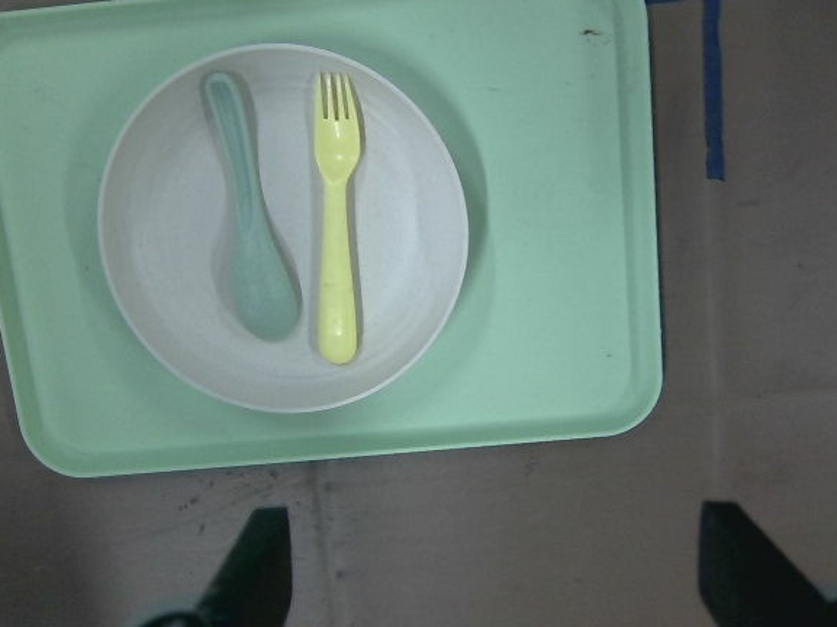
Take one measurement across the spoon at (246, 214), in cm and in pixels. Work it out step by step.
Real size ≈ 15.1 cm
Edges: (215, 71), (275, 340)
Size in pixels = √((275 - 215)² + (340 - 71)²) = 276 px
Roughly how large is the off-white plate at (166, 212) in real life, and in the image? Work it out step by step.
Real size ≈ 19.7 cm
Edges: (99, 228), (466, 228)
Size in pixels = 466 - 99 = 367 px
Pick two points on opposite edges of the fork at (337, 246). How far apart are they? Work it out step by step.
Real size ≈ 15.9 cm
Edges: (337, 74), (337, 363)
Size in pixels = 363 - 74 = 289 px
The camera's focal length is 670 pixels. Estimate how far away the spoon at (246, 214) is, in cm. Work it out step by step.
Distance = focal length × real size / size in pixels = 670 × 15.1 / 276 = 36.7 cm
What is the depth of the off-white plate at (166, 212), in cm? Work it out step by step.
Distance = focal length × real size / size in pixels = 670 × 19.7 / 367 = 36.0 cm
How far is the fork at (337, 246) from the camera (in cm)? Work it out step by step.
Distance = focal length × real size / size in pixels = 670 × 15.9 / 289 = 36.9 cm
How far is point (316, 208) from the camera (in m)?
0.379
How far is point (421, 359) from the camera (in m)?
0.395
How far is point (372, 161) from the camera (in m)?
0.375
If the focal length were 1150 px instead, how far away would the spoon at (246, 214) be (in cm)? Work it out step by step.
Distance = focal length × real size / size in pixels = 1150 × 15.1 / 276 = 62.9 cm
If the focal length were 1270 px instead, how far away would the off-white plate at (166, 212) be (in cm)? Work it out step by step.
Distance = focal length × real size / size in pixels = 1270 × 19.7 / 367 = 68.2 cm
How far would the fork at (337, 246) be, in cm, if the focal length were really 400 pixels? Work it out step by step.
Distance = focal length × real size / size in pixels = 400 × 15.9 / 289 = 22.0 cm
